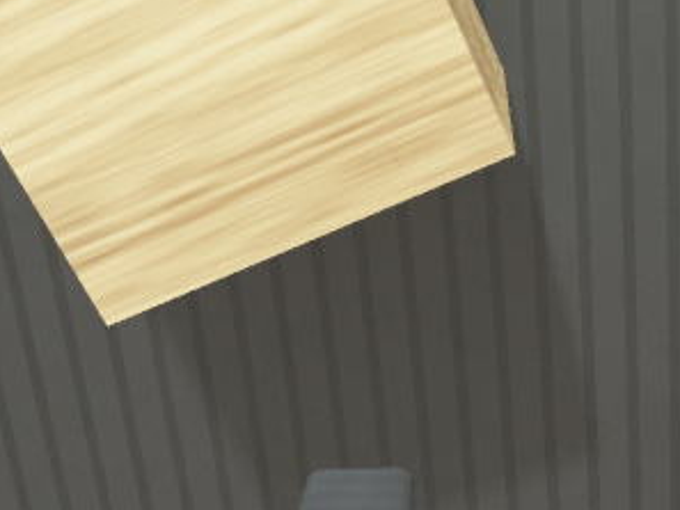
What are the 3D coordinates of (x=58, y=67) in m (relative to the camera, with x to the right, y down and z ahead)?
(-0.036, -0.024, 0.125)

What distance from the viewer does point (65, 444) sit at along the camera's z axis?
0.222m

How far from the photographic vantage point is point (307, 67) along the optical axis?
0.396ft

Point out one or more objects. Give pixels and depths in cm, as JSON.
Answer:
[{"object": "cube", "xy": [202, 5], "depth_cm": 12.0}]

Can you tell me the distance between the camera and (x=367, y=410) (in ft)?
0.684

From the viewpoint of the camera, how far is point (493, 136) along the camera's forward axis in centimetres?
12.0

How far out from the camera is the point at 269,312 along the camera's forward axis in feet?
0.667

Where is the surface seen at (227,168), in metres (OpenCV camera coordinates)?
(-0.015, -0.012, 0.127)

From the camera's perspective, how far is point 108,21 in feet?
0.401

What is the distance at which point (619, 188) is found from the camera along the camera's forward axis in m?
0.183

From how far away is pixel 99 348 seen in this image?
21.2 cm
